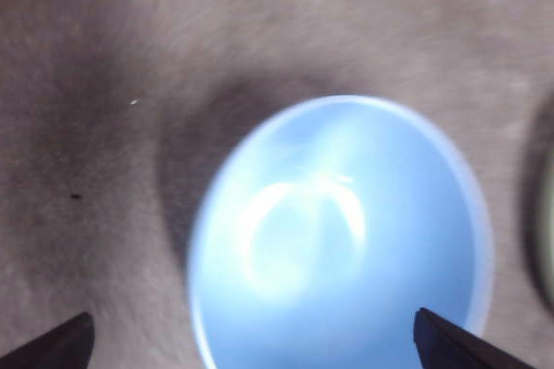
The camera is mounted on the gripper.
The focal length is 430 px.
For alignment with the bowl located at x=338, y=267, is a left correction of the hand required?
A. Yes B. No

B

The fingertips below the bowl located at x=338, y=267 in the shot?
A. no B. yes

B

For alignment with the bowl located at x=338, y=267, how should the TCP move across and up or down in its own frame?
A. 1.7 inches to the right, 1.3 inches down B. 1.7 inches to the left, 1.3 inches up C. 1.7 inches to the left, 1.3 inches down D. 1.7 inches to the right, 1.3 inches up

A

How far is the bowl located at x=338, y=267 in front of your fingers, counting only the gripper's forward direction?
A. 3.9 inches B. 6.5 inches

A

